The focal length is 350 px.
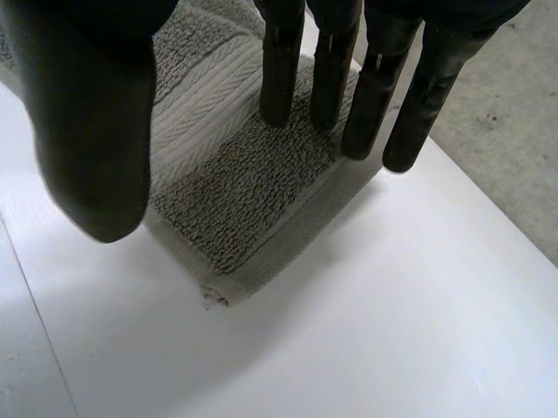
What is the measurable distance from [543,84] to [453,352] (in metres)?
0.381

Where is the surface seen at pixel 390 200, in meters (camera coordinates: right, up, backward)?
(0.117, 0.006, -0.353)

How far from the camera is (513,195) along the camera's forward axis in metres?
0.478

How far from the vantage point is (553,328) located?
1.146 feet

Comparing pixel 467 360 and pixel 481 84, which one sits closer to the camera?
pixel 467 360

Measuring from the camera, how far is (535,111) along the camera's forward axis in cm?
44.6

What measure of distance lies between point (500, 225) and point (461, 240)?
0.392ft

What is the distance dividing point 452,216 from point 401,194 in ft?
0.261

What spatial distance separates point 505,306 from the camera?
0.331m

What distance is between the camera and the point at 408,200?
37.0 cm

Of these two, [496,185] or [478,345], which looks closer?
[478,345]

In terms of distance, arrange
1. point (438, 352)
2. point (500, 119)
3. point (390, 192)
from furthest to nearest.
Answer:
point (500, 119)
point (390, 192)
point (438, 352)

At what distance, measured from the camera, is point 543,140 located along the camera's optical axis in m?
0.445

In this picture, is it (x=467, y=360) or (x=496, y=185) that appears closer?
(x=467, y=360)

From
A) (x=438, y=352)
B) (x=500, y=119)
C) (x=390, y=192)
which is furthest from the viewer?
(x=500, y=119)

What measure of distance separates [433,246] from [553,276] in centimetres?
22.1

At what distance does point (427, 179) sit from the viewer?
42.6 cm

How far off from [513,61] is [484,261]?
11.10 inches

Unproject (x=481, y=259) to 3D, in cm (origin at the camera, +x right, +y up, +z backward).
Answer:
(22.1, -5.8, -36.7)

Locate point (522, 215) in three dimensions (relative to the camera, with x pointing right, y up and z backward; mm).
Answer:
(344, -13, -474)

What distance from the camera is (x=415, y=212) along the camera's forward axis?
1.185ft

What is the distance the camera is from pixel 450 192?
0.437m

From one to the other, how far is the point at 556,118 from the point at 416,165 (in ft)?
0.615
